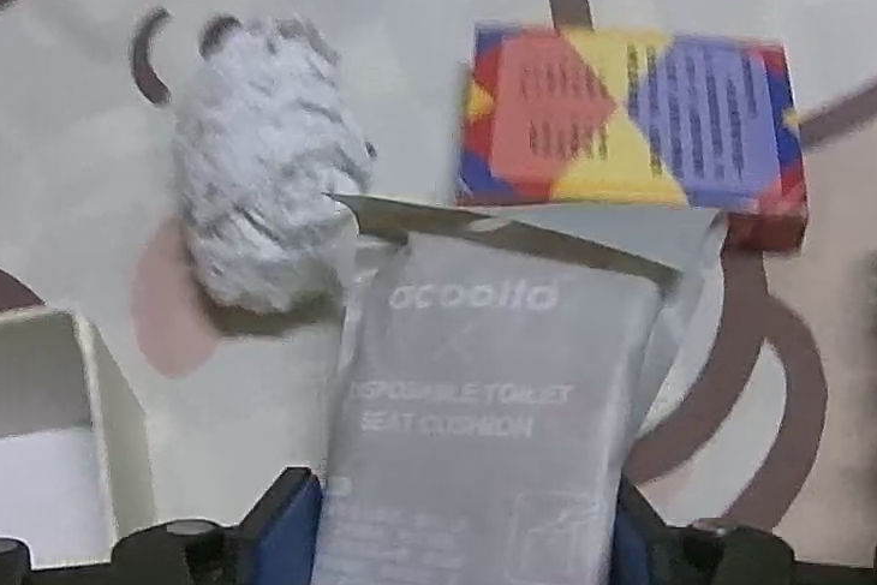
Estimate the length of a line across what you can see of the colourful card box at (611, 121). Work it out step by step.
True span ≈ 9.0 cm
Opposite edges: (461, 111), (798, 134)
Span in the image = √((798 − 461)² + (134 − 111)²) = 338 px
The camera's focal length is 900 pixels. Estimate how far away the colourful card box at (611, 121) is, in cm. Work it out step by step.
Depth = focal length × true span ÷ span in the image = 900 × 9.0 ÷ 338 = 24.0 cm
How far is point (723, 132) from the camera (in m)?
0.225
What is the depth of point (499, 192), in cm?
22.1
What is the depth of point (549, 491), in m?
0.132
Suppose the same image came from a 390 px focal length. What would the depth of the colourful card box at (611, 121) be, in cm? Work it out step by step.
Depth = focal length × true span ÷ span in the image = 390 × 9.0 ÷ 338 = 10.4 cm
